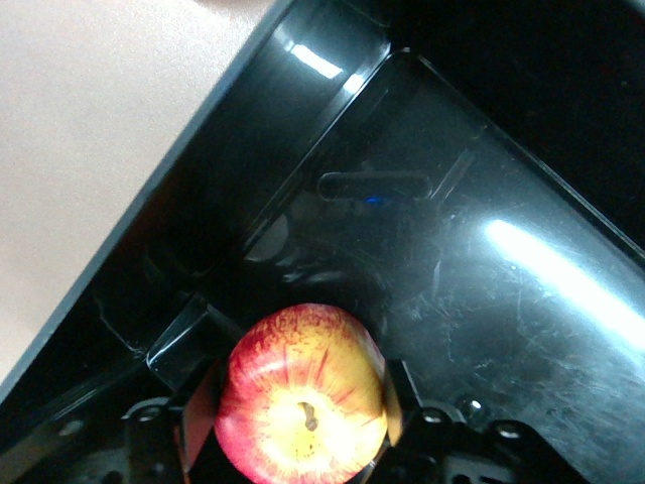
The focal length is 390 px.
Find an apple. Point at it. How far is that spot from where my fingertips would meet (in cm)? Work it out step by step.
Where the fingertips would meet: pixel (301, 394), depth: about 16.4 cm
Apple: pixel (300, 418), depth: about 14.3 cm
Ahead = object depth - fingertip depth = 14.3 - 16.4 = -2.1 cm
Right of the fingertips: about 0.1 cm
Down from the fingertips: about 0.1 cm
Straight-line distance = sqrt(ahead^2 + right^2 + down^2) = sqrt((-2.1)^2 + 0.1^2 + 0.1^2) = 2.1 cm
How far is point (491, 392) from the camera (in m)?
0.20
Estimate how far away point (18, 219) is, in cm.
22.5
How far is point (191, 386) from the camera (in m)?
0.14
